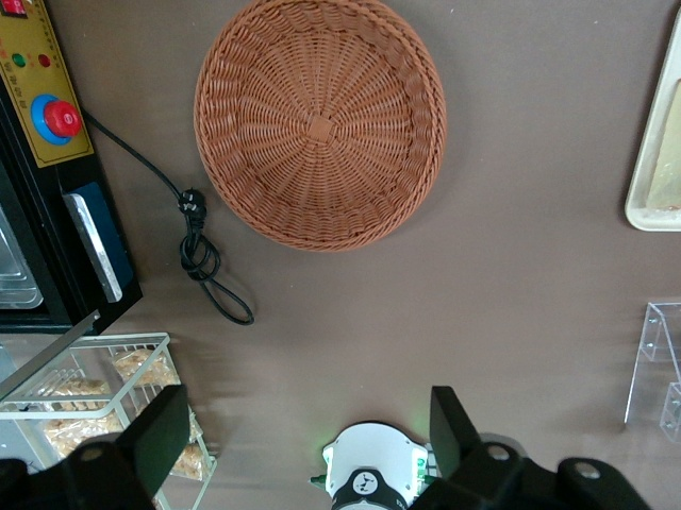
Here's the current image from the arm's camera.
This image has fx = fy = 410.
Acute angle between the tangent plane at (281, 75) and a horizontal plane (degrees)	4 degrees
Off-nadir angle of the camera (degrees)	26 degrees
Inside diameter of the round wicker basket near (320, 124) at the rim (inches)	11 in
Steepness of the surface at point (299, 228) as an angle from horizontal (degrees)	58 degrees
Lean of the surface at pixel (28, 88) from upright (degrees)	0 degrees
